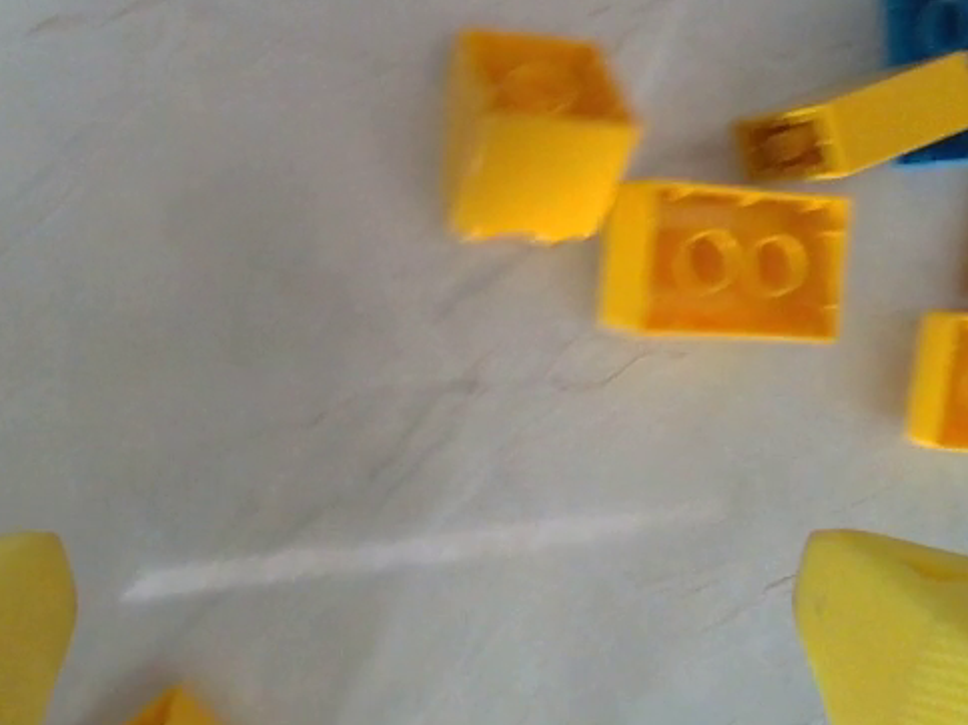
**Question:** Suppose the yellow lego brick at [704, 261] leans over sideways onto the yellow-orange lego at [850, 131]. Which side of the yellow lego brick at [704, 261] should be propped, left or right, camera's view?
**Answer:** Right

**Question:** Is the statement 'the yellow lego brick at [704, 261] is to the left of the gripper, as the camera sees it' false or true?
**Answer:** False

